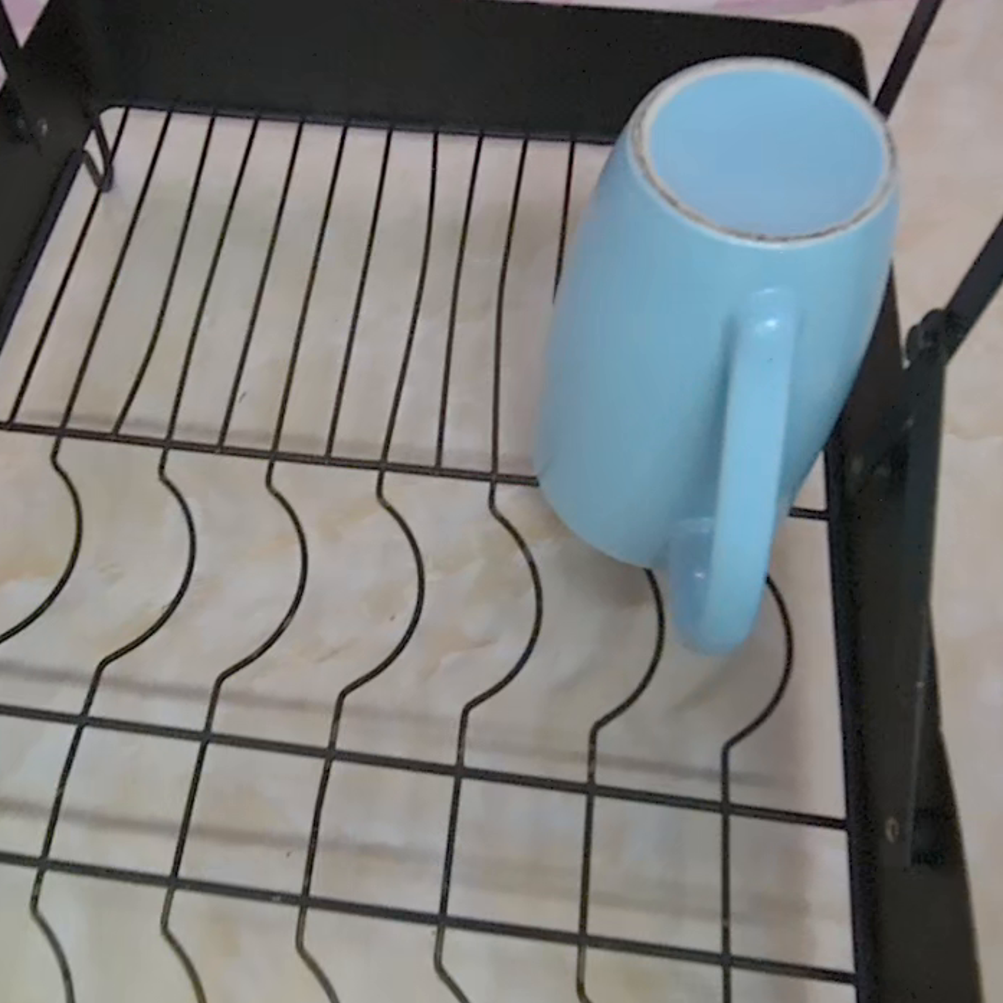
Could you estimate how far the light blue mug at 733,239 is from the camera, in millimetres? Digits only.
202

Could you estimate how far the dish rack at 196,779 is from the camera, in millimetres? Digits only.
265

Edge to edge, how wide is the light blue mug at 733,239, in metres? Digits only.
0.071

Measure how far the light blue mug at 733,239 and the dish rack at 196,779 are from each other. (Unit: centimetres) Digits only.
18.2

